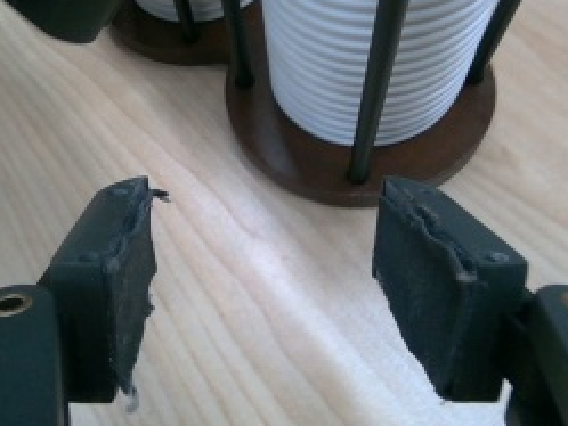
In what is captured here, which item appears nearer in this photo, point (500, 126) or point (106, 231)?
point (106, 231)

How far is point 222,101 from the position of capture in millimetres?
220

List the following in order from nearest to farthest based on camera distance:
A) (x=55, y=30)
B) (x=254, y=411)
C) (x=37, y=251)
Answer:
(x=55, y=30) < (x=254, y=411) < (x=37, y=251)

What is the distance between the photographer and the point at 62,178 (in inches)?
8.17

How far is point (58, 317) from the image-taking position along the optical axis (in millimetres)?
68

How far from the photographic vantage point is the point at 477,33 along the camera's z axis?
0.527 feet

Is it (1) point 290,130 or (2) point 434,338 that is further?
(1) point 290,130

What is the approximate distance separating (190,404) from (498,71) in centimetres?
18.1

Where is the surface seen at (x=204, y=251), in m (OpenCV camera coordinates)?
(-0.031, 0.015, 0.190)

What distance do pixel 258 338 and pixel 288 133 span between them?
0.079 metres

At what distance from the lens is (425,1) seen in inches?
5.31

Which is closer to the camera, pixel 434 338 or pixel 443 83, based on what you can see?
pixel 434 338

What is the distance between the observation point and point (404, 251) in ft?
0.302

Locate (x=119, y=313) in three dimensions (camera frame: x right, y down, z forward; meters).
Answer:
(-0.024, 0.015, 0.072)

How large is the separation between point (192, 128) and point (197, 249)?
5.7cm

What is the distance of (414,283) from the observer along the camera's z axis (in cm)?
8.9

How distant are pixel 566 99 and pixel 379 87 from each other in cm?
11.8

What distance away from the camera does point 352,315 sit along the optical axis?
0.584 ft

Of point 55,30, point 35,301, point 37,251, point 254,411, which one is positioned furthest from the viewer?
point 37,251

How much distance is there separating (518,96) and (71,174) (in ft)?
0.627

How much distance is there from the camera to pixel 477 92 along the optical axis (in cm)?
20.1

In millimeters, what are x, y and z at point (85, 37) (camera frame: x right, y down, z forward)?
(-48, -43, 114)

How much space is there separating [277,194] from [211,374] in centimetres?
7.2
